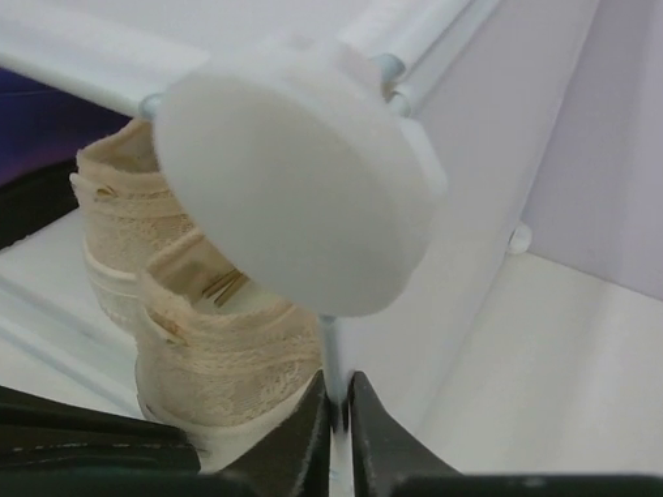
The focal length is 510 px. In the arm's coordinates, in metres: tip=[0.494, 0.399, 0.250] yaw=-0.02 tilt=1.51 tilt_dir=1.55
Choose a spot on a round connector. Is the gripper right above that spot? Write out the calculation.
Round connector: at (296, 184)
Where the gripper would land: (339, 385)
Offset right in the picture ≈ -0.004 m
Offset up in the picture ≈ -0.015 m (measured parallel to the ground, though from here the point appears above the landing spot)
Picture right, in the arm's axes = (cos(yaw), sin(yaw)) = (cos(-0.02), sin(-0.02)) = (1.000, -0.020)
Picture up, in the arm's axes = (-sin(yaw), cos(yaw)) = (0.020, 1.000)
Move = offset right × picture right + offset up × picture up = -0.004 × (1.000, -0.020) + (-0.015) × (0.020, 1.000) = (-0.004, -0.015) m
Target = tip + move = (0.494, 0.399) + (-0.004, -0.015) = (0.490, 0.384) m
Distance to move = √((-0.004)² + (-0.015)²) = 0.016 m
Lined up (within 0.02 m)? 0.016 < 0.02, so yes
